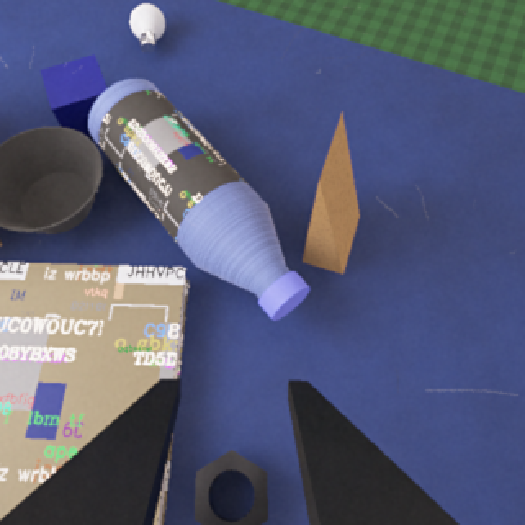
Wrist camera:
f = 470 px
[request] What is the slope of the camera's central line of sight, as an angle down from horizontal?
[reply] about 65 degrees
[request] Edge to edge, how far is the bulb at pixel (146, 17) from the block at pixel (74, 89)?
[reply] about 47 mm
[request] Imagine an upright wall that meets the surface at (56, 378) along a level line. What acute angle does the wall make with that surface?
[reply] about 90 degrees
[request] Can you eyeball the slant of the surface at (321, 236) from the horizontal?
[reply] about 90 degrees
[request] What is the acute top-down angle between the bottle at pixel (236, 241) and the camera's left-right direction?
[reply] about 51 degrees
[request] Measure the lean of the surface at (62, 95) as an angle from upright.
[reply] about 89 degrees
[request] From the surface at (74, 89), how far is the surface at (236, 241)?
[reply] about 184 mm
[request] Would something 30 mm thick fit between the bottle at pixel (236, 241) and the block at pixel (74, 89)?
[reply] no
